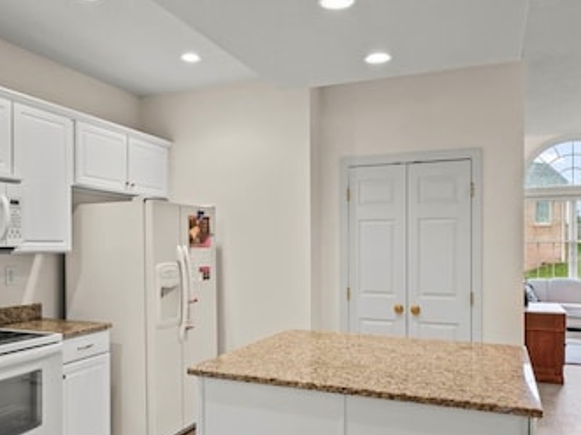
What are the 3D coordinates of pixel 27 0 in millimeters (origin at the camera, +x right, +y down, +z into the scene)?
(-1356, -1107, 2896)

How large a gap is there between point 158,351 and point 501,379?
7.49 ft

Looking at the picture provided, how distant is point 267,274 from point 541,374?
3107 mm

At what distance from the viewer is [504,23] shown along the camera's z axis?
2.36 m

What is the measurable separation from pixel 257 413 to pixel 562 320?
4281 millimetres

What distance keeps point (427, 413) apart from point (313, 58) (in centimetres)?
174

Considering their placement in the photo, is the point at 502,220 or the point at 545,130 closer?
the point at 502,220

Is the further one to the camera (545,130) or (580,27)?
(545,130)

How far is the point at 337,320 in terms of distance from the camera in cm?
423

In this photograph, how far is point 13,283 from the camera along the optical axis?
11.4ft

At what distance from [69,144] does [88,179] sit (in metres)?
0.26

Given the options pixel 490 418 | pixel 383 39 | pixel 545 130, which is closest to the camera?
pixel 490 418

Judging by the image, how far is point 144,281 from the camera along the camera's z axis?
3517mm

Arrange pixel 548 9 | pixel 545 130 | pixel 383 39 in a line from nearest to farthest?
pixel 383 39 < pixel 548 9 < pixel 545 130

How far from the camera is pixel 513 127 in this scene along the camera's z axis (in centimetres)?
387

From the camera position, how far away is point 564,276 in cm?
948

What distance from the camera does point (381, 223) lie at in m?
4.19

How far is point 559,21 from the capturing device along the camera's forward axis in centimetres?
315

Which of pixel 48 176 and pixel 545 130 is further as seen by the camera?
pixel 545 130

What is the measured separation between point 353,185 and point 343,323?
1066 millimetres

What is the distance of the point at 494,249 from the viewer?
386 cm

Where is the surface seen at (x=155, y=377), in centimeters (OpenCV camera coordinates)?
(-87, 104, 350)

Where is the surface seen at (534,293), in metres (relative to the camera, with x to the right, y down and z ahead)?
(3.92, 1.25, 8.99)
